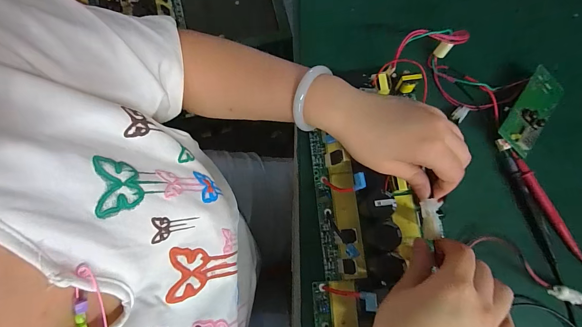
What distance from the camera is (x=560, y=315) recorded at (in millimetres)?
313

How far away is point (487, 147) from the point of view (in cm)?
36.2

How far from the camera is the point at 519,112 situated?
0.353 metres

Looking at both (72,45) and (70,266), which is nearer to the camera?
(70,266)

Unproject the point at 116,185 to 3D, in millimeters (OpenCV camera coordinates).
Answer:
(-114, 14, 196)

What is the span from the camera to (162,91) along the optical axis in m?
0.263

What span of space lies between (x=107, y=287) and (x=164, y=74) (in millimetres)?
183

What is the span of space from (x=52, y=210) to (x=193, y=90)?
176 millimetres

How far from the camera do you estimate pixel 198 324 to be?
0.234 m

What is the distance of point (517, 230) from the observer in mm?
337

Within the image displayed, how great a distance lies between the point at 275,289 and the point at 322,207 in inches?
9.40

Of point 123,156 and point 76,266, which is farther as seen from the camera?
point 123,156

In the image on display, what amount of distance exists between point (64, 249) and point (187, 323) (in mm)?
107

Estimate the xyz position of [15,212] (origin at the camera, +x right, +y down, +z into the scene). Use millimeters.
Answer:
(-142, 25, 154)

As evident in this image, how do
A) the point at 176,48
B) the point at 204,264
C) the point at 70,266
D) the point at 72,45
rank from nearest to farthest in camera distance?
the point at 70,266
the point at 72,45
the point at 204,264
the point at 176,48

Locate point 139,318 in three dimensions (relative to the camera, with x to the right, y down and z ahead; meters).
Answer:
(-0.102, 0.105, 0.203)

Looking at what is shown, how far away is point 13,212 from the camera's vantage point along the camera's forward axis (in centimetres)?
15.3

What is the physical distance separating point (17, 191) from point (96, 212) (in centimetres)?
4.0

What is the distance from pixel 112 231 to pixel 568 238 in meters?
0.447

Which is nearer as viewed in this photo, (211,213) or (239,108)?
(211,213)

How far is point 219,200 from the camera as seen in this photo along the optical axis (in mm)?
272

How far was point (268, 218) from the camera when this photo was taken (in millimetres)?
510

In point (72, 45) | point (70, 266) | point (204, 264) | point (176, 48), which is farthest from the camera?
point (176, 48)
